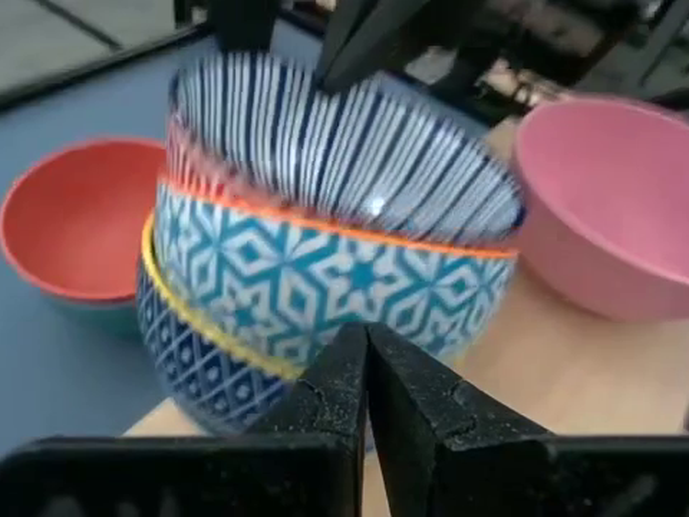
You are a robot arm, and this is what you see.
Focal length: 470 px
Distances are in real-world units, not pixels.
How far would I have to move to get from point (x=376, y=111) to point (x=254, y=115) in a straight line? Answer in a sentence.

It's about 49 millimetres.

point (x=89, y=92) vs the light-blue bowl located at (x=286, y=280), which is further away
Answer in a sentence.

Point (x=89, y=92) sits farther back.

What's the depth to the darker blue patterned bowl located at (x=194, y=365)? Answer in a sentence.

The darker blue patterned bowl located at (x=194, y=365) sits about 123 millimetres away.

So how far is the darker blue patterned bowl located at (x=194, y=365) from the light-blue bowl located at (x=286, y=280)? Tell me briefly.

38 millimetres or so.

